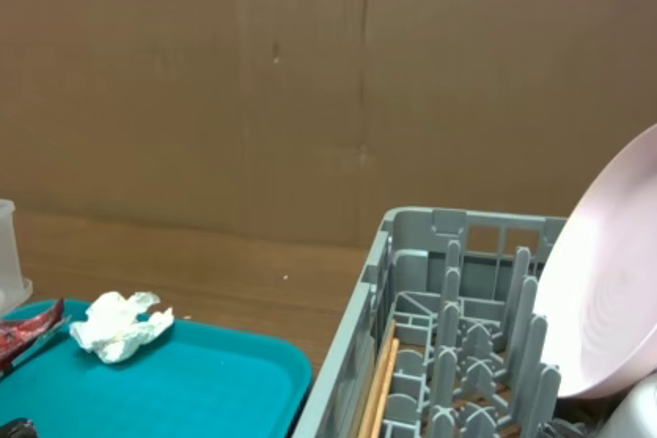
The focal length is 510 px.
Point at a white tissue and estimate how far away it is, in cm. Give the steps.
Location: (110, 335)
Edge pixels: (88, 350), (154, 295)
Size in the image = sqrt((154 - 88)**2 + (350 - 295)**2) = 86 px
True size ~ 7.0 cm
Distance = focal length * true size / size in the image = 510 * 7.0 / 86 = 41.5 cm
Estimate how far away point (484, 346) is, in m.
0.402
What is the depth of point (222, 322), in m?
0.488
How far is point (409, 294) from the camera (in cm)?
48.3
